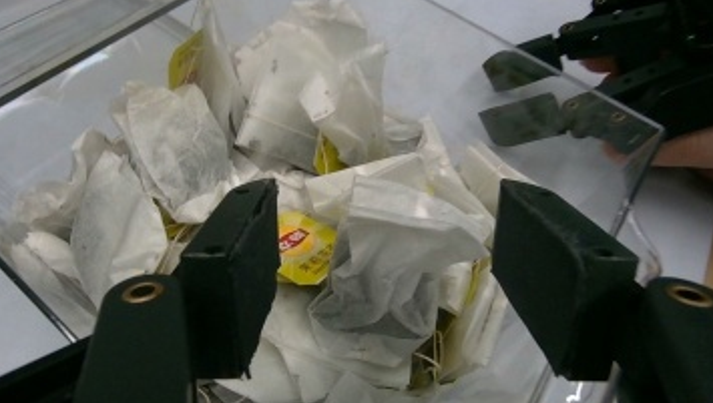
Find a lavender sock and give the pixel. no lavender sock visible
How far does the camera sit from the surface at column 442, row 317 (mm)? 150 millimeters
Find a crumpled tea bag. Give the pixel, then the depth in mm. column 402, row 237, 114 millimeters
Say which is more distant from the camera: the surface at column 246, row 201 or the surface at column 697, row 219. the surface at column 697, row 219
